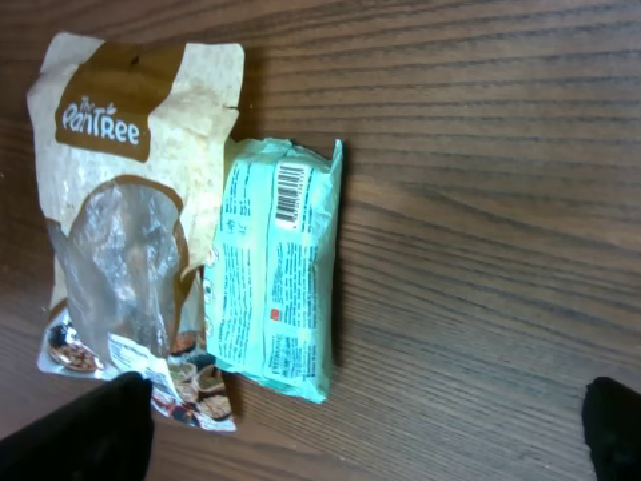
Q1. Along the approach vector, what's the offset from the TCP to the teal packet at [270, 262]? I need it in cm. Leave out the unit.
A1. 11.0

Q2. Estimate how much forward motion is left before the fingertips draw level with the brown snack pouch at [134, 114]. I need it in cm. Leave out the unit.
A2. 14.1

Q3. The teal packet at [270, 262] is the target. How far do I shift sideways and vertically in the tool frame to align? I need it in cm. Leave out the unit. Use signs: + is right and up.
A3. (-5.2, -2.4)

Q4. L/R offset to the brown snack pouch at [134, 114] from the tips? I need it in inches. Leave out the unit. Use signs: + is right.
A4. -4.7

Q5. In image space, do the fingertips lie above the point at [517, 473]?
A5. yes

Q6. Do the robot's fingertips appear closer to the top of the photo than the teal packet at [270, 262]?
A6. no

